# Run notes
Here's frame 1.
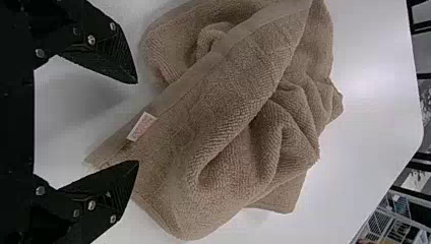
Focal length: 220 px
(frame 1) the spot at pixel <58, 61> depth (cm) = 17
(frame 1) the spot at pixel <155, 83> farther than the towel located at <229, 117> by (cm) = 4
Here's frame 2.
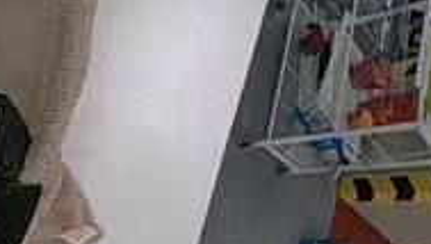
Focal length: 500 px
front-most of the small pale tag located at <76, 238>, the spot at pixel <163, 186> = small pale tag located at <76, 238>
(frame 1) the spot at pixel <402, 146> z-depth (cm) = 50
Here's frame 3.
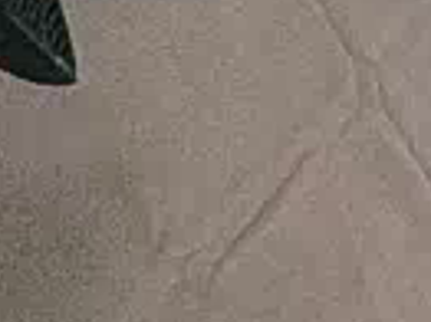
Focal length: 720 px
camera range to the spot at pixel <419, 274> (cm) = 46
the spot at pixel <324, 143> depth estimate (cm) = 44
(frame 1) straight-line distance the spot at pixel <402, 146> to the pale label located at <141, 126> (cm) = 57
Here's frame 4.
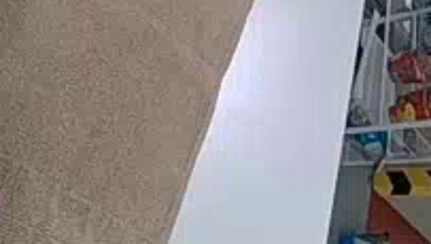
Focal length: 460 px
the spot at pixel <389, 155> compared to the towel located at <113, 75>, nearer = towel located at <113, 75>
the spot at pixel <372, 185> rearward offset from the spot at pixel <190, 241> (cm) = 199
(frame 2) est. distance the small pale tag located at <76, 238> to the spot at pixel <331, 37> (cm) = 201
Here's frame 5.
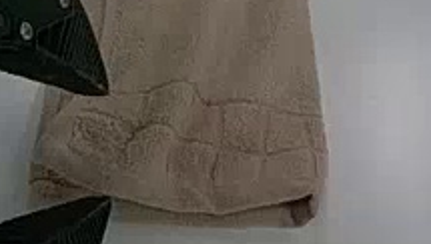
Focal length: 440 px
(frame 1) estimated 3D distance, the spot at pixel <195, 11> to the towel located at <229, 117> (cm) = 12
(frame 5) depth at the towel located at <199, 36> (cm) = 28
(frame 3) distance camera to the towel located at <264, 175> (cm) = 40
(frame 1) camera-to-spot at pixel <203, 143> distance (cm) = 16
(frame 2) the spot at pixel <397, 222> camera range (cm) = 253
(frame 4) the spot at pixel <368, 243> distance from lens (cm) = 203
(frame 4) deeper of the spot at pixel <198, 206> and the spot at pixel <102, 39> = spot at pixel <198, 206>
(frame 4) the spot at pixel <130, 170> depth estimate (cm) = 31
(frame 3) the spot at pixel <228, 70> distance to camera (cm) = 41
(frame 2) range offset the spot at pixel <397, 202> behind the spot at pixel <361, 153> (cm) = 53
